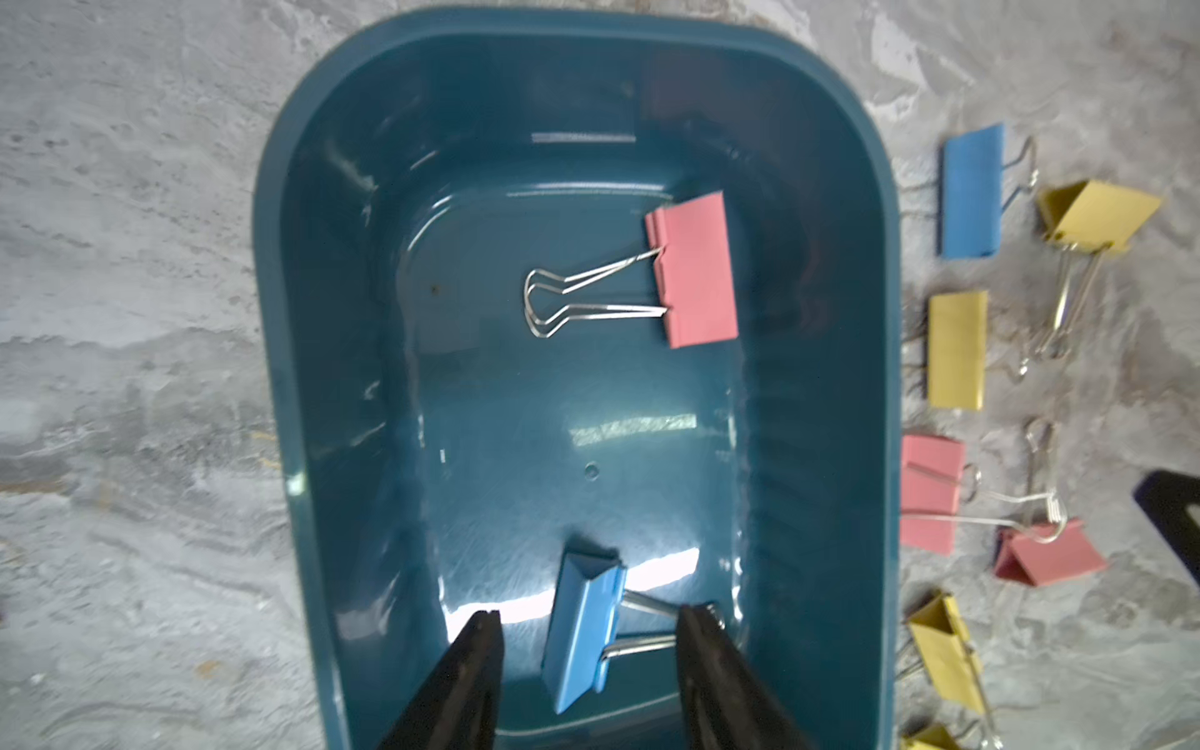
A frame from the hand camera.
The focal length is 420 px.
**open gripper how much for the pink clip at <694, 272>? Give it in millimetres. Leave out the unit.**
27

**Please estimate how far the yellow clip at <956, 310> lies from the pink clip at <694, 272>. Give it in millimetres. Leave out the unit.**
132

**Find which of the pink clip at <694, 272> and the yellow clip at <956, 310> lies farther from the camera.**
yellow clip

